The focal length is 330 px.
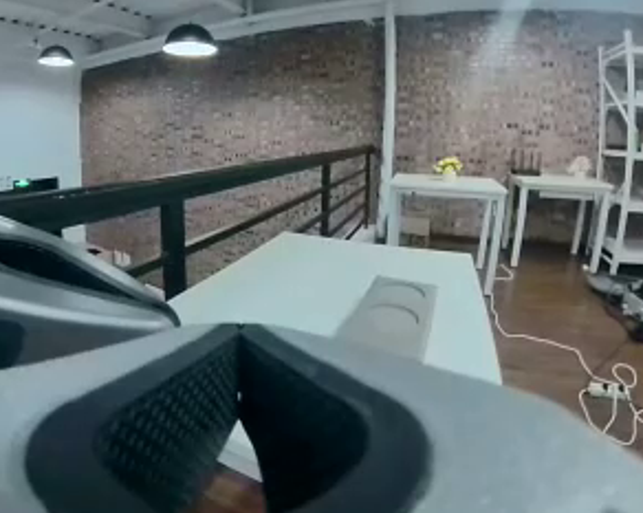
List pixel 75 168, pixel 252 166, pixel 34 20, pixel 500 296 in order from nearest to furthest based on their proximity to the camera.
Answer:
1. pixel 252 166
2. pixel 500 296
3. pixel 34 20
4. pixel 75 168

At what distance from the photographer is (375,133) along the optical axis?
3205 millimetres

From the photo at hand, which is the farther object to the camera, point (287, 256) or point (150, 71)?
point (150, 71)

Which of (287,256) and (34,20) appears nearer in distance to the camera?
(287,256)

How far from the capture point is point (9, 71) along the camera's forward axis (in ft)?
9.175

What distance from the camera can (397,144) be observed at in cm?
322.3

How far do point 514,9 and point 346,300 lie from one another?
3300mm

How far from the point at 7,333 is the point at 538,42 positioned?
12.106 ft

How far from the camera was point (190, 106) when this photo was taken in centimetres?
370.9

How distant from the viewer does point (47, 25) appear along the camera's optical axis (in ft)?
9.359

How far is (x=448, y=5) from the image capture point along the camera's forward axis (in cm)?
256.6

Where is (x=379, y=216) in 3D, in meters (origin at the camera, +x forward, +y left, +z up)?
(3.429, -0.593, 0.386)

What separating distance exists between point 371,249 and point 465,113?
260.3 cm

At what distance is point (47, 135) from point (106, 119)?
3.220 feet

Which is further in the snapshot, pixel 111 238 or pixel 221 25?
pixel 111 238

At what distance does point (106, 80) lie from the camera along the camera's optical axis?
157.25 inches

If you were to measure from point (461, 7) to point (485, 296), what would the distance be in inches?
99.20

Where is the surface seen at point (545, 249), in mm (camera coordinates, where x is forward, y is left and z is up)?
(3034, -2094, -32)

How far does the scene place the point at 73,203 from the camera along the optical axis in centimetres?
50.4

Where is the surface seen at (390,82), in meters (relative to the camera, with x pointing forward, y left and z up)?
(2.922, -0.723, 1.606)

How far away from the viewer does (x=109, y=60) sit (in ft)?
12.172

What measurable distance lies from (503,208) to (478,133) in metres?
1.220

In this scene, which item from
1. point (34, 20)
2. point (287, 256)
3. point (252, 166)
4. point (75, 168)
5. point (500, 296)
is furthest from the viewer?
point (75, 168)
